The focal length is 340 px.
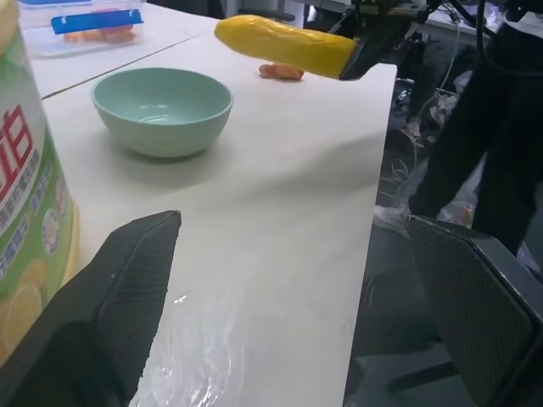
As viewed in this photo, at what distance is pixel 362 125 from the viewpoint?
0.44 metres

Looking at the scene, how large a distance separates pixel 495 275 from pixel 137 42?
63.9cm

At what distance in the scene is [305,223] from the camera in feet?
0.90

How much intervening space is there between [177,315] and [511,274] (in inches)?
6.83

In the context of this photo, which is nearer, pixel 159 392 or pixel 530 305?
pixel 530 305

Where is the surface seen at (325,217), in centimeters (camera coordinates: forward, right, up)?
(28.5, 4.5, -1.1)

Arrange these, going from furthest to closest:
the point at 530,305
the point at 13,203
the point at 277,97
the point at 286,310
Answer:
the point at 277,97 → the point at 286,310 → the point at 13,203 → the point at 530,305

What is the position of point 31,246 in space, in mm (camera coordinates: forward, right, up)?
(137, -99, -17)

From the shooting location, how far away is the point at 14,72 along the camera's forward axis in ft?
0.42

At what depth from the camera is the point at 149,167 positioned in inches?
11.85

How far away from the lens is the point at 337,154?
371 mm

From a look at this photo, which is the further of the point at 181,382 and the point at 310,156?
the point at 310,156

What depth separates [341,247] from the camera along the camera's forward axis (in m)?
0.26

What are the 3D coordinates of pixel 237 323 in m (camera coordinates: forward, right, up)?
(0.198, -0.020, -0.071)

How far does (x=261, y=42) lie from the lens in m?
0.25

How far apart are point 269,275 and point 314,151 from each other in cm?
18.2

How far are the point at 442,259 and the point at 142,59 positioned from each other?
552 millimetres

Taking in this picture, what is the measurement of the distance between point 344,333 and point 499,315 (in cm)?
15.1

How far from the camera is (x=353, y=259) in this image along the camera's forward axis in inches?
9.88

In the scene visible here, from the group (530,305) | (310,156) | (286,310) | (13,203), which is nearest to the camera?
(530,305)

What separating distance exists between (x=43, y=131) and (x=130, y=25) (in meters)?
0.50

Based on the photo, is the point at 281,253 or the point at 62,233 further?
the point at 281,253

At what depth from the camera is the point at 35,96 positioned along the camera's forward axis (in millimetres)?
145
